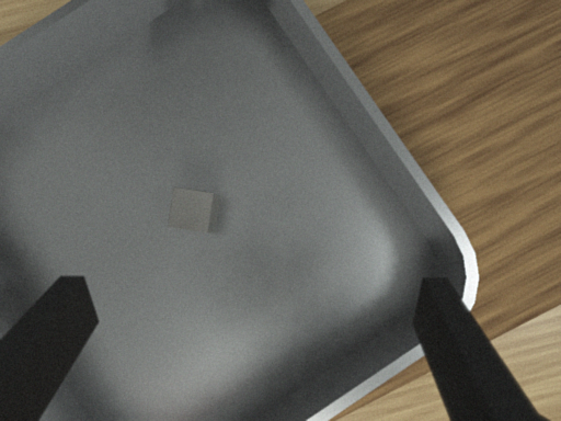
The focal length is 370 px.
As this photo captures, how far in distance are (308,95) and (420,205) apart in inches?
4.01

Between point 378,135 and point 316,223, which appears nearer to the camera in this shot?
point 378,135

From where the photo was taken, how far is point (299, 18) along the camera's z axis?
21.2 cm

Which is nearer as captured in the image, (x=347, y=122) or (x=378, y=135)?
(x=378, y=135)

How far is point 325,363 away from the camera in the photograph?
0.781ft

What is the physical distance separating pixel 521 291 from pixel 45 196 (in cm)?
31.9

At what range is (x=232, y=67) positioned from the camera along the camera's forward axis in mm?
250

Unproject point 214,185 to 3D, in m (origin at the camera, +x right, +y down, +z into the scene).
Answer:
(-0.044, -0.016, 0.246)

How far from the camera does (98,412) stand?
23.9 centimetres

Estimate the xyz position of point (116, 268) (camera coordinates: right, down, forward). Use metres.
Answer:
(-0.108, 0.038, 0.244)

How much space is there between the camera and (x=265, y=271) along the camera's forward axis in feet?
0.80

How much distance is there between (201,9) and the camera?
253 millimetres

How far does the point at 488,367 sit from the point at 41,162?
275mm

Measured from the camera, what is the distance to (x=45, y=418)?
0.21 meters

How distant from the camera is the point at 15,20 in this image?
26.1 cm

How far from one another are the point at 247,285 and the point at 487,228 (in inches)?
6.36

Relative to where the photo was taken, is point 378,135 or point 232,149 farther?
point 232,149
